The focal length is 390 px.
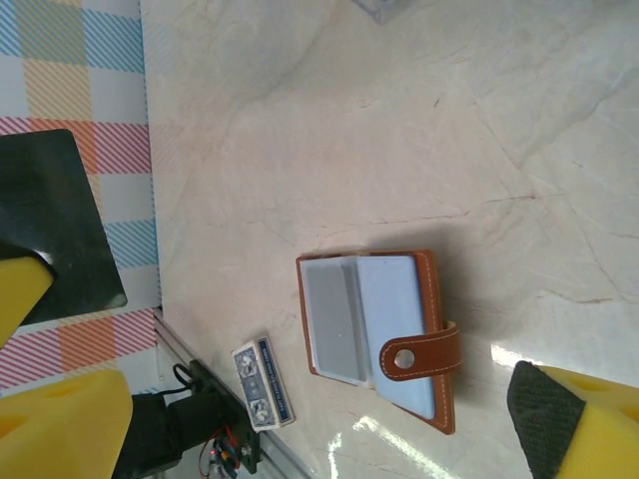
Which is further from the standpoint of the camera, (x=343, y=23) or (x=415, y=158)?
(x=343, y=23)

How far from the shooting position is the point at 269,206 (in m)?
0.381

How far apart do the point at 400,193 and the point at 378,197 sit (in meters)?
0.019

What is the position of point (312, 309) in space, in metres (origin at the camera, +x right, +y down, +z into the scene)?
(-0.002, 0.057, 0.322)

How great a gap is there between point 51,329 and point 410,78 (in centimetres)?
71.3

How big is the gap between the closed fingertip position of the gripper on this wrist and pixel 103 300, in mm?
143

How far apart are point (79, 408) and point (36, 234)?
0.129 meters

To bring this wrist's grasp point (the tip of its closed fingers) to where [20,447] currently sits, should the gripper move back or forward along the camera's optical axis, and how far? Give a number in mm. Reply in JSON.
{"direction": "back", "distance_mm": 32}

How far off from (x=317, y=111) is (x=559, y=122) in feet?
0.583

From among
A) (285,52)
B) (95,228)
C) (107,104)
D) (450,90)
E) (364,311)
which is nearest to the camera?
(95,228)

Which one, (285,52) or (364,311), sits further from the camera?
(285,52)

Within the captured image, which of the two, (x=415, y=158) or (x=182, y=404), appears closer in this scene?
(x=415, y=158)

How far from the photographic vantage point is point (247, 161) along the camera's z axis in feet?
1.322

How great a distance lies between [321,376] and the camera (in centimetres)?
33.1

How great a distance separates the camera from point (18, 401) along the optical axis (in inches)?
2.88

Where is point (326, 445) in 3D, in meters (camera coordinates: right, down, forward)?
(0.011, 0.185, 0.352)

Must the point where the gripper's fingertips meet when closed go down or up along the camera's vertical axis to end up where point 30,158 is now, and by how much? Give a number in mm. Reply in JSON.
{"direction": "up", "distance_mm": 69}

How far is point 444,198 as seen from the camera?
22.7 cm

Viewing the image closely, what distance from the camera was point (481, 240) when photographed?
212mm

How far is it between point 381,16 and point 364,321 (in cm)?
20.1

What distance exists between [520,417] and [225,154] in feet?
1.333

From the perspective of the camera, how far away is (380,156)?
10.28 inches

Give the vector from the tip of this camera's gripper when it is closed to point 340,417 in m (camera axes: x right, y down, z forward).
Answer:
(0.021, 0.115, 0.238)

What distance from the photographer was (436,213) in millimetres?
232

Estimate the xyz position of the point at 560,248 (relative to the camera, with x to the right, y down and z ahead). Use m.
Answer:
(0.114, 0.004, 0.181)

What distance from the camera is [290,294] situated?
37.1 centimetres

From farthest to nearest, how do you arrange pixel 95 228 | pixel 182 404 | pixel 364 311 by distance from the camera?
pixel 182 404
pixel 364 311
pixel 95 228
